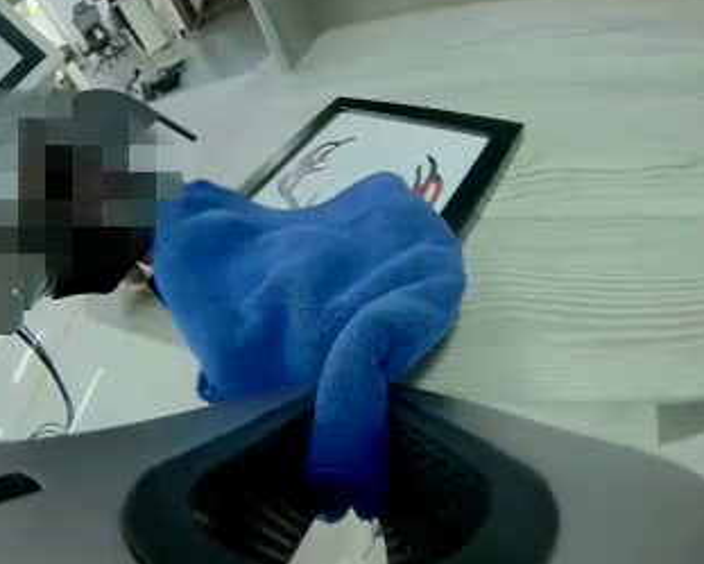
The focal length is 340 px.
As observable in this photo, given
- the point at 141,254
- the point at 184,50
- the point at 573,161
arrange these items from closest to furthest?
1. the point at 573,161
2. the point at 141,254
3. the point at 184,50

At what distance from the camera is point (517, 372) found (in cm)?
12.9

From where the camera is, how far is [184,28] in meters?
2.770

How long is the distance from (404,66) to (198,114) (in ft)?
5.554

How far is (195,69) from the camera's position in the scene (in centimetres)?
204.9

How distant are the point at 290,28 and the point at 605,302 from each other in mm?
410

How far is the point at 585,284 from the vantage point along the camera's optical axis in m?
0.135

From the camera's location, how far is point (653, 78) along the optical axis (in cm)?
17.7

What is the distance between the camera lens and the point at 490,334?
14.0 cm

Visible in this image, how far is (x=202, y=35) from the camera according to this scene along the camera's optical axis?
102.84 inches

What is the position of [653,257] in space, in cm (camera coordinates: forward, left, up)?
(12.8, -14.0, 0.5)

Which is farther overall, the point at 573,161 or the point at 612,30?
the point at 612,30

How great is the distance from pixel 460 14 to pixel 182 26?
393.6 cm

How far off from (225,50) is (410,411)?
2.815 meters

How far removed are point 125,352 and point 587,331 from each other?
26.1 cm

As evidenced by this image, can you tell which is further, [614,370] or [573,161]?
[573,161]

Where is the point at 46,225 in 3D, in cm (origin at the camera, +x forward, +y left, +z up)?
(14.0, 15.8, 2.2)

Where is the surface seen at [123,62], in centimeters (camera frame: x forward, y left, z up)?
(293.7, 269.1, 239.9)

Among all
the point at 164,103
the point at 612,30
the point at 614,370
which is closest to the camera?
the point at 614,370

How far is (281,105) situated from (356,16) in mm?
213

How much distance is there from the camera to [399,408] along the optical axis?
9.7cm

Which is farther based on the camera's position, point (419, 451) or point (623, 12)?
point (623, 12)

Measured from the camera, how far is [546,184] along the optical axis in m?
0.165
